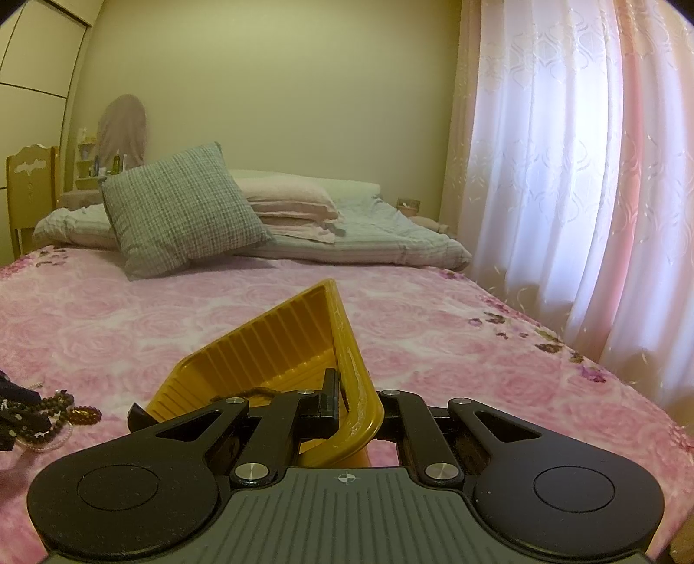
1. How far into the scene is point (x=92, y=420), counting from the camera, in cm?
24.5cm
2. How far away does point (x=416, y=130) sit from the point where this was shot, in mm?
2065mm
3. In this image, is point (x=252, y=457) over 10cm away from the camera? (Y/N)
N
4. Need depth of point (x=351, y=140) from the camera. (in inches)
79.5in
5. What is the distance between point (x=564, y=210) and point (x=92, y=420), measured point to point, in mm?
1580mm
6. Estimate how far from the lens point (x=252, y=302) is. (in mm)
640mm
